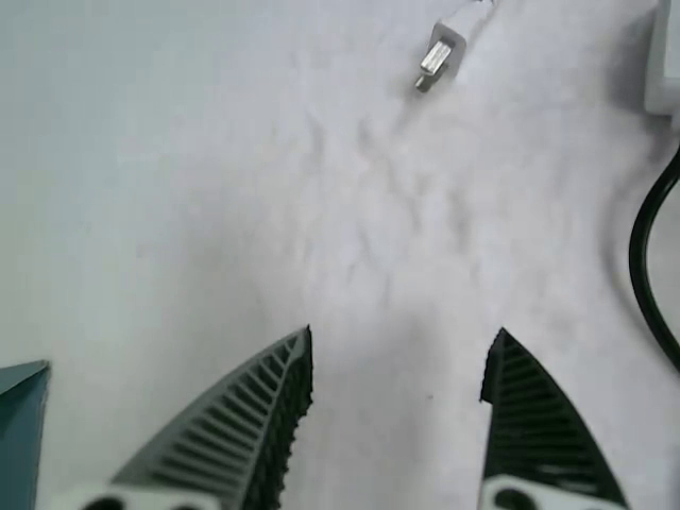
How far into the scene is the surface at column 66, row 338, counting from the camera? around 18.8 centimetres
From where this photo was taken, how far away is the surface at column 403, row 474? around 13.9 centimetres
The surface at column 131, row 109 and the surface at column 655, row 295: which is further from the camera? the surface at column 131, row 109
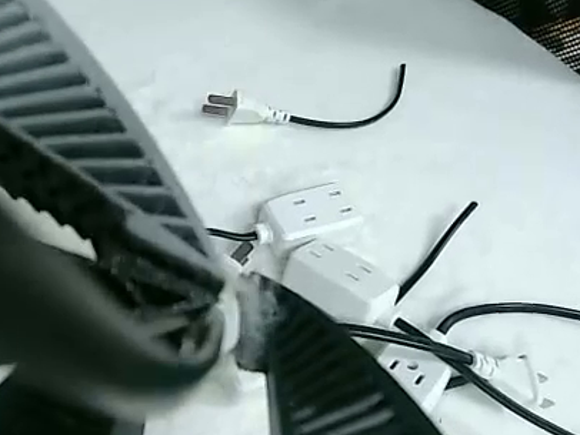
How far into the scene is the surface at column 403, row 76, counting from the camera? around 46.4 centimetres
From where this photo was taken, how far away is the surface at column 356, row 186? around 38.7 centimetres
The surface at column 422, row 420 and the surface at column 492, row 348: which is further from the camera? the surface at column 492, row 348
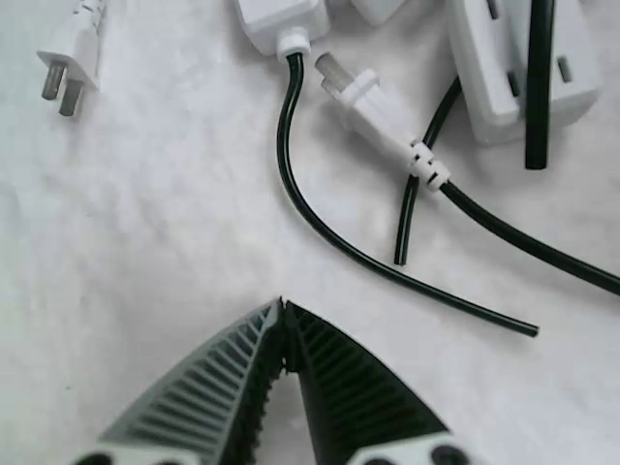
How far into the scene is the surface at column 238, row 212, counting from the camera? around 13.9 centimetres
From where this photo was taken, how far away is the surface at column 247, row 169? around 13.9 centimetres
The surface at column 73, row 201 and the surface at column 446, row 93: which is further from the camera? the surface at column 73, row 201
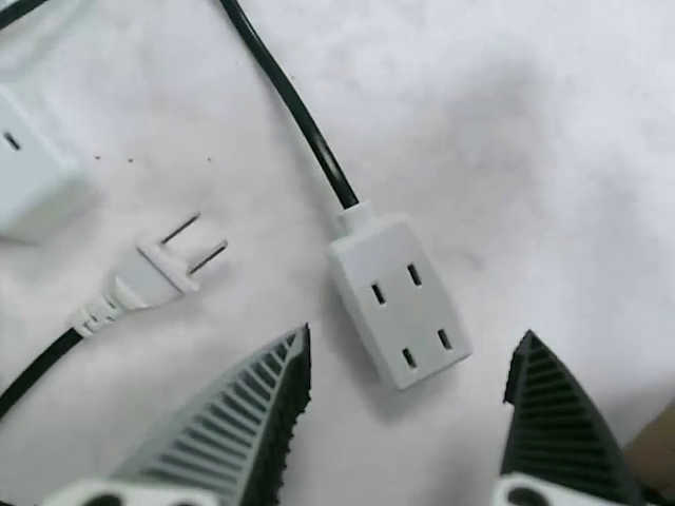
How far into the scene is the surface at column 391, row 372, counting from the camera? around 14.4 centimetres
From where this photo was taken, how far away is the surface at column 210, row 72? around 15.6 centimetres
